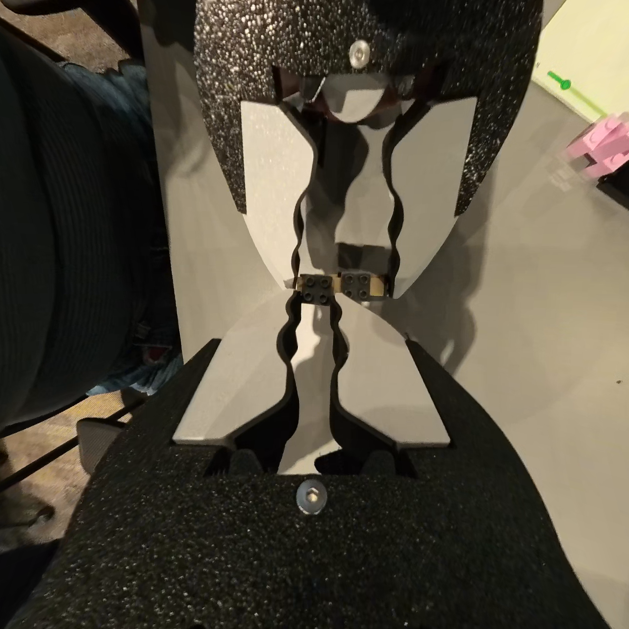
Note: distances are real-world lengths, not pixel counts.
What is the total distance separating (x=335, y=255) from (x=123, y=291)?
0.189 metres

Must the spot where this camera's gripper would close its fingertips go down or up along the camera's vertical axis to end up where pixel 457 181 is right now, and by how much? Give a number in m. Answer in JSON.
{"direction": "up", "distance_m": 0.041}

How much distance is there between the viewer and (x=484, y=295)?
177 millimetres

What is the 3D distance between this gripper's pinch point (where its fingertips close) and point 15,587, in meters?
0.279

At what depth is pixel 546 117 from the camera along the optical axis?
15.2 cm

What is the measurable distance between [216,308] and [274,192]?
0.456ft

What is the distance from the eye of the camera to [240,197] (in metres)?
0.110

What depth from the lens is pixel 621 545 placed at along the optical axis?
7.56 inches

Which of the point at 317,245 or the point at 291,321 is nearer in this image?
the point at 291,321

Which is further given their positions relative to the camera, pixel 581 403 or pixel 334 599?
pixel 581 403

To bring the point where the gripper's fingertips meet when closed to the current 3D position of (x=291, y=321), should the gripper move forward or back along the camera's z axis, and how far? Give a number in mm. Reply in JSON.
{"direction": "back", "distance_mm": 41}

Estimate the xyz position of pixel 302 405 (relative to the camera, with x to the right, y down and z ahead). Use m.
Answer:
(-0.010, 0.077, 0.224)

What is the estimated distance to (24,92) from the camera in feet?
0.563

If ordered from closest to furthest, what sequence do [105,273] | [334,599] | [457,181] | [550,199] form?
[334,599] < [457,181] < [550,199] < [105,273]

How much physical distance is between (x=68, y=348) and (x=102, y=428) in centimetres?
21.4

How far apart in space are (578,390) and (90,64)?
1.524m

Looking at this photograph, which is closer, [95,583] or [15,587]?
[95,583]

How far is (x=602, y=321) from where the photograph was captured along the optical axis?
166mm

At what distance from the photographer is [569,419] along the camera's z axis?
0.597ft

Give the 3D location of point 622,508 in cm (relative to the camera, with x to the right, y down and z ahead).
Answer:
(21.8, 13.8, 18.7)

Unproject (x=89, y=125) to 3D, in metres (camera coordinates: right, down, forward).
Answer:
(-0.177, -0.149, 0.208)

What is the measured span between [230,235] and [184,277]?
0.056 m

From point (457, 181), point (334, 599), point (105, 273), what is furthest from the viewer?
point (105, 273)

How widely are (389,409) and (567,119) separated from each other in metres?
0.200

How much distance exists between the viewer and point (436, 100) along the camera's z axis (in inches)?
3.38

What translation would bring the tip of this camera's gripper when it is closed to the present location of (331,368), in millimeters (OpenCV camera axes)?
(14, 53, 68)

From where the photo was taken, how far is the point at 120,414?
3.204 ft
